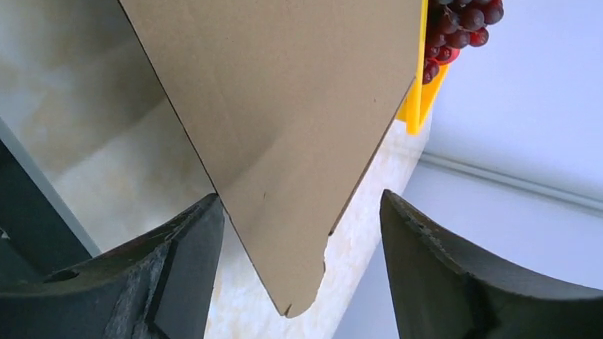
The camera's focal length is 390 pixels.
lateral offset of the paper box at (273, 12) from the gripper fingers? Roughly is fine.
10 millimetres left or so.
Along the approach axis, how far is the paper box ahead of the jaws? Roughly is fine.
About 45 millimetres, forward only.
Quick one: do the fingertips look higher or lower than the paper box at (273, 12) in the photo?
In the photo, the fingertips appear lower than the paper box at (273, 12).
